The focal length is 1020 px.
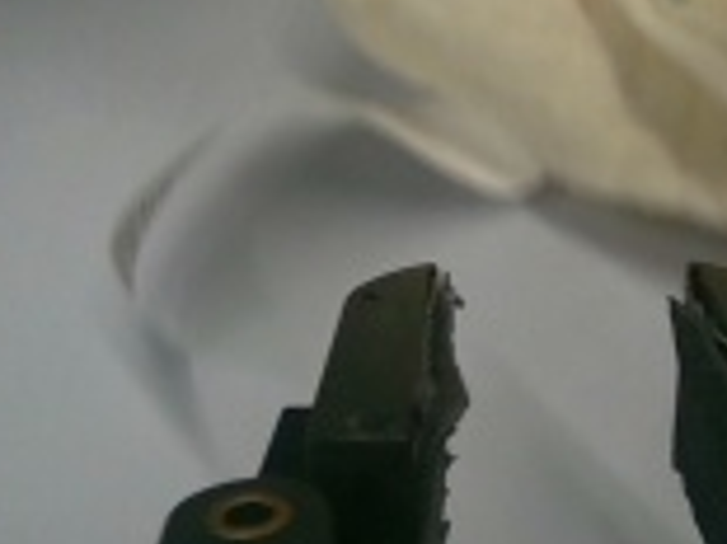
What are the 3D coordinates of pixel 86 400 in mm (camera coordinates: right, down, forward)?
(-42, 20, 163)

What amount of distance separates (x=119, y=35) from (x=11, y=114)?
2.6 cm

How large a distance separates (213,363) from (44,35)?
0.089 metres

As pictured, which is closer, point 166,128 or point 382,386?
point 382,386

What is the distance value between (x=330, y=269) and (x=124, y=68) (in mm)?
66

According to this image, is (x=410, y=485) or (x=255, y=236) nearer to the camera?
(x=410, y=485)

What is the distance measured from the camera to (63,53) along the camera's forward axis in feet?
0.681

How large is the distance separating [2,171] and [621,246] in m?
0.114

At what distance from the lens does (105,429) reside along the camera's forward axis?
15.9cm

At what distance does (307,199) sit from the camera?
17.4cm

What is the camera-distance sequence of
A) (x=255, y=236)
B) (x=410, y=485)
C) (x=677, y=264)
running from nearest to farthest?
(x=410, y=485) < (x=677, y=264) < (x=255, y=236)

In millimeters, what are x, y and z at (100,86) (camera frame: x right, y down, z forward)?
(-49, -35, 200)

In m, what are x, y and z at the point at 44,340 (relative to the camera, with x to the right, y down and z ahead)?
(-0.051, 0.011, 0.171)

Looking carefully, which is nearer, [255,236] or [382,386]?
[382,386]

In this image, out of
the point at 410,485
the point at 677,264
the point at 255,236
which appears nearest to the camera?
the point at 410,485

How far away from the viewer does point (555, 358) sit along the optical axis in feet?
0.483

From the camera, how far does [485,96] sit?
16.1cm

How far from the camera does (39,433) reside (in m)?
0.162

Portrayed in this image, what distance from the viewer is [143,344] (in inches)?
6.55

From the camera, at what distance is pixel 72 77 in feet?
0.666

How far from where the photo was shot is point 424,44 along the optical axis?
0.168m

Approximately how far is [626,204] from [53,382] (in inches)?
3.66
